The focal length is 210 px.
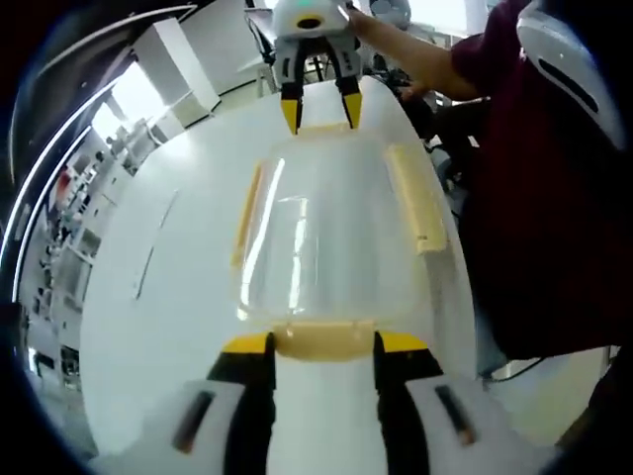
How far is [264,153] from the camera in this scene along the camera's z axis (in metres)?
0.41

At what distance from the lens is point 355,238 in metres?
0.24

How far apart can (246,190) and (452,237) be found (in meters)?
0.34

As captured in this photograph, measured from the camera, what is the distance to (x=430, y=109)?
2.571 feet

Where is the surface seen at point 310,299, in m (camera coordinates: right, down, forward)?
(-0.010, 0.061, 0.195)

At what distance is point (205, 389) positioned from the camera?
48mm

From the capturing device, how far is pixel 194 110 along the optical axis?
281.5 cm

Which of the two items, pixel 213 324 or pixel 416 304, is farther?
pixel 213 324

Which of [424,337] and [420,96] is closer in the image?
[424,337]

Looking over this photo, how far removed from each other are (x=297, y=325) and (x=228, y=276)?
20.1cm

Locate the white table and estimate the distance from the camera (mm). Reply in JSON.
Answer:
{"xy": [168, 297], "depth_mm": 286}

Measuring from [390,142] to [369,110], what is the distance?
146 millimetres

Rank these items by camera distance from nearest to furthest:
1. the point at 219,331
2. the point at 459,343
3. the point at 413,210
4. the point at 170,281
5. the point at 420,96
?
1. the point at 413,210
2. the point at 459,343
3. the point at 219,331
4. the point at 170,281
5. the point at 420,96

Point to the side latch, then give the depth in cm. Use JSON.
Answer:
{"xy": [415, 198], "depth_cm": 14.4}

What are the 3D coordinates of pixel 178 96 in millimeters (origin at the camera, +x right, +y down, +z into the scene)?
(-2781, -2745, 2645)

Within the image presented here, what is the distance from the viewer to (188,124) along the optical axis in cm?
301.6

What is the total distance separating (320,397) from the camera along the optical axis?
174 millimetres

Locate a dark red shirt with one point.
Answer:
(554,198)

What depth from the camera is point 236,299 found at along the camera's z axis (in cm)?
25.6

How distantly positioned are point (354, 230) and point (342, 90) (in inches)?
6.64
